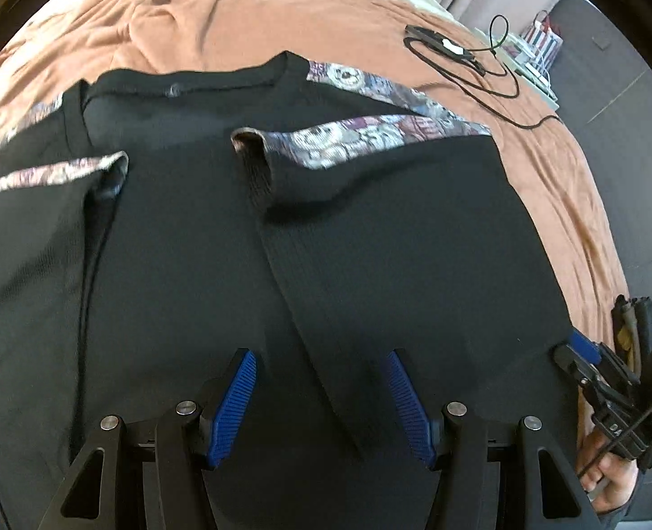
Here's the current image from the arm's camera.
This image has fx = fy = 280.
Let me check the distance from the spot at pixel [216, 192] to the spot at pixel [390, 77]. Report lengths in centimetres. 18.6
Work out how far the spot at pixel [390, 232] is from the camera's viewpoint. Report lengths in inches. 5.6
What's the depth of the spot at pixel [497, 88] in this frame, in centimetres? 26.9
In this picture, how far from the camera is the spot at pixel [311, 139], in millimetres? 142
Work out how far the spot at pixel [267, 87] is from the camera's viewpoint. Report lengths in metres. 0.167
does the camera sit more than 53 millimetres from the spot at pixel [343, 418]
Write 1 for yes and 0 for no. 1
